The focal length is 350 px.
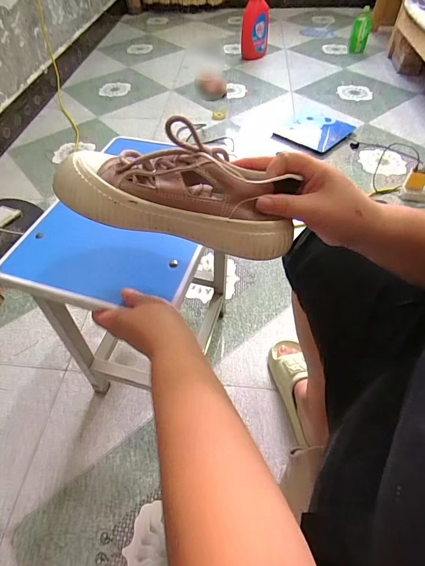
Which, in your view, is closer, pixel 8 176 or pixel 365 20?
pixel 8 176

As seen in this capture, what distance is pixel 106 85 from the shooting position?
73.25 inches

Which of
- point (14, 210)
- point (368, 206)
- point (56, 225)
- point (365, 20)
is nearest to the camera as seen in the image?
point (368, 206)

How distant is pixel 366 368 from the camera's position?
0.475 metres

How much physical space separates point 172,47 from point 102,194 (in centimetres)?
253.9

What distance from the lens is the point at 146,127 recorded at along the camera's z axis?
62.42 inches

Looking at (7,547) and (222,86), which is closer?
(7,547)

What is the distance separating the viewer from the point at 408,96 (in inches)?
65.02

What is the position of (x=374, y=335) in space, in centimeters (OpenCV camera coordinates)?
(21.5, 6.7, 48.0)

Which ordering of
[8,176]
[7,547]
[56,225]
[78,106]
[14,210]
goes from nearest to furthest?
1. [56,225]
2. [7,547]
3. [14,210]
4. [8,176]
5. [78,106]

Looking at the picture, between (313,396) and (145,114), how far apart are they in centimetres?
149.8

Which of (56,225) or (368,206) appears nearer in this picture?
(368,206)

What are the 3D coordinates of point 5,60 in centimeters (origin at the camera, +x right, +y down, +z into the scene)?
(-89.9, -97.1, 140.7)

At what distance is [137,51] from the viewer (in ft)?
7.381

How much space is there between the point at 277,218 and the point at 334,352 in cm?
25.4

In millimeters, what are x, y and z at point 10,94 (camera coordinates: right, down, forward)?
(-897, -844, 1449)

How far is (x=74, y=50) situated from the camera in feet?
6.698

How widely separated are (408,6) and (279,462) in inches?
81.41

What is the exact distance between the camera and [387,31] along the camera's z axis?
221.4 centimetres

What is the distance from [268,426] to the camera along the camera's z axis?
73.9 cm

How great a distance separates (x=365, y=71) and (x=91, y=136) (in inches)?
59.10

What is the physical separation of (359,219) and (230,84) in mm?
1792

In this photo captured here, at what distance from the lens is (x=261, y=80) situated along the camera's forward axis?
1.810 metres
